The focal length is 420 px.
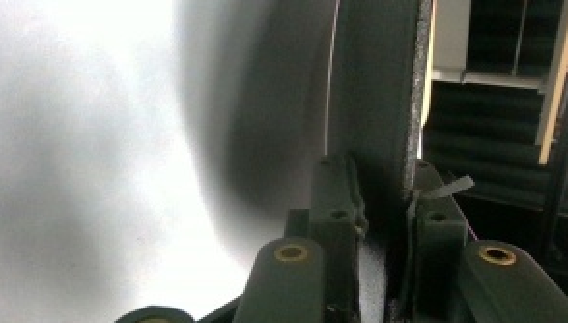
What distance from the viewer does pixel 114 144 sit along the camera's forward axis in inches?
5.19

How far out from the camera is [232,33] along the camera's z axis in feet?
0.54

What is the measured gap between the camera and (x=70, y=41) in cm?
11.5

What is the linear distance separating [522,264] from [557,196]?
131.5 cm

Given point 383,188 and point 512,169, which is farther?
point 512,169

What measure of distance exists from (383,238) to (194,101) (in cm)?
9.2

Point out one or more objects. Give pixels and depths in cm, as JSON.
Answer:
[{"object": "plate", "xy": [383, 84], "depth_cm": 9.0}]

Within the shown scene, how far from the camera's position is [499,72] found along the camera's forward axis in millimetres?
1648

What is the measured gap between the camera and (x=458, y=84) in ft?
5.79

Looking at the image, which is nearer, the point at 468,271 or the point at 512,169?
the point at 468,271

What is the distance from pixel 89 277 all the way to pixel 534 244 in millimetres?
1409

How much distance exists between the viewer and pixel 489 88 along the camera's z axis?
1.70m

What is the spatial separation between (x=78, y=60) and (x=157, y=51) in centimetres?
2.6

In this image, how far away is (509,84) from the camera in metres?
1.53

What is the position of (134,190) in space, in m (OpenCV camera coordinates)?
(-0.048, 0.009, 0.141)

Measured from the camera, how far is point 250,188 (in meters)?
0.19

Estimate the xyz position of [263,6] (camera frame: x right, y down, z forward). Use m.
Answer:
(-0.008, -0.064, 0.176)

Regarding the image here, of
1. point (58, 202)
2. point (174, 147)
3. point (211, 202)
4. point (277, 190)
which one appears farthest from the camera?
point (277, 190)
